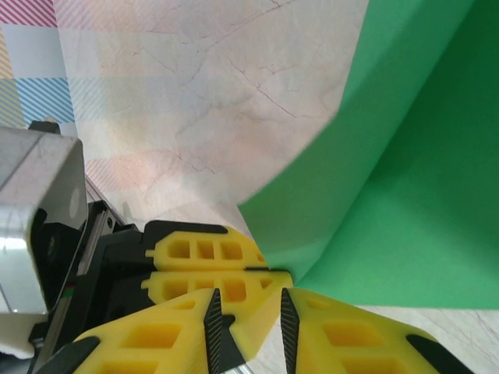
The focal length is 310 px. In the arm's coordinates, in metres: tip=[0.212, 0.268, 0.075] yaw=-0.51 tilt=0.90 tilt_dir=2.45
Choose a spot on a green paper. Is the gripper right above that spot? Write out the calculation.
Green paper: at (415, 243)
Where the gripper would land: (366, 239)
Gap right in the picture: about 0.019 m
Gap up in the picture: about 0.006 m
Picture right, in the arm's axes = (cos(yaw), sin(yaw)) = (cos(-0.51), sin(-0.51)) = (0.873, -0.488)
Picture up, in the arm's axes = (-sin(yaw), cos(yaw)) = (0.488, 0.873)
Move = gap right * picture right + gap up * picture up = 0.019 * (0.873, -0.488) + 0.006 * (0.488, 0.873) = (0.020, -0.004) m
New position = tip + move = (0.212, 0.268) + (0.020, -0.004) = (0.232, 0.264) m
Length of the move = sqrt(0.020^2 + (-0.004)^2) = 0.02040 m
Lined up (within 0.02 m)? 0.02040 >= 0.02, so no
